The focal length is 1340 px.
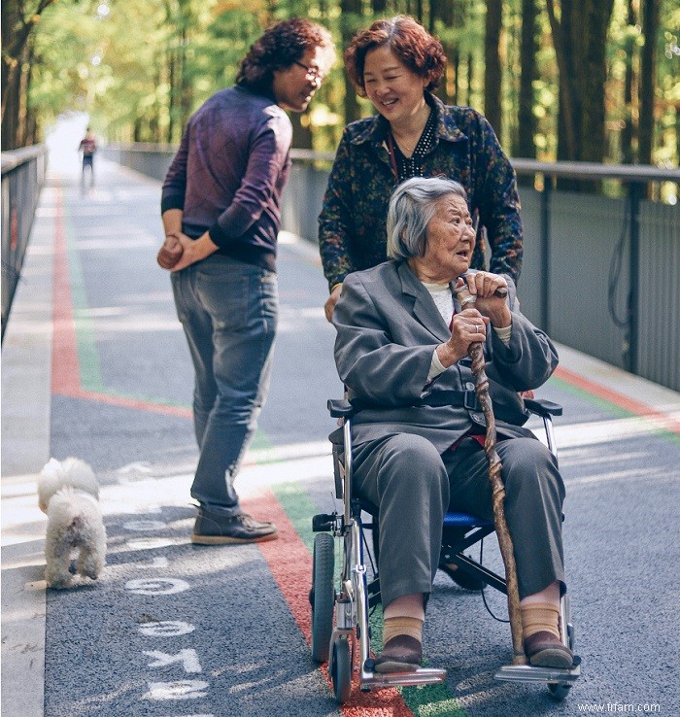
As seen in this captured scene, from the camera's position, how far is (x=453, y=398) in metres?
4.12

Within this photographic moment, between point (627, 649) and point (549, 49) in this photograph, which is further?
point (549, 49)

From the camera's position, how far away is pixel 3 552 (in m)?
5.30

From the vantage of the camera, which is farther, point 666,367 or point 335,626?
point 666,367

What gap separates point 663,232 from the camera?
870cm

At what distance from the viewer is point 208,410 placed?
5855 millimetres

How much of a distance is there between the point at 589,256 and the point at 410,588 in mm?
6739

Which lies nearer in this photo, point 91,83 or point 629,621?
point 629,621

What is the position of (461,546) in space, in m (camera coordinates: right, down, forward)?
(0.36, 0.56, 3.99)

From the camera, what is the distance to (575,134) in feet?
47.9

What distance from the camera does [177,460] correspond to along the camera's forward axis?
6.95m

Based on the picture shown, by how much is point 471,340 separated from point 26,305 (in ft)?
32.4

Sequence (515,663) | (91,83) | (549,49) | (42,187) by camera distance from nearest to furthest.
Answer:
(515,663)
(549,49)
(42,187)
(91,83)

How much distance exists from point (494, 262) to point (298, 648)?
1482 millimetres

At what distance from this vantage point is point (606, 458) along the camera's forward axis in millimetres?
6980

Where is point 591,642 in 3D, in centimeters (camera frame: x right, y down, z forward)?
(82, 92, 437)

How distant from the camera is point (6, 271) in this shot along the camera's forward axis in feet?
37.9

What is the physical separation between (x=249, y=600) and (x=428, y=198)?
1.62 metres

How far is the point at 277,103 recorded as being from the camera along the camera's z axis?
18.0ft

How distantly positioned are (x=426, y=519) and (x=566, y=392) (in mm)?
5256

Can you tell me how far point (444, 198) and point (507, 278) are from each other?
0.44 m

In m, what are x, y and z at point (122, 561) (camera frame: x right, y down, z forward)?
(-0.85, 0.79, 5.27)

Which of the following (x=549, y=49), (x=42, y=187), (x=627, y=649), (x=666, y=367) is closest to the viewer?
(x=627, y=649)
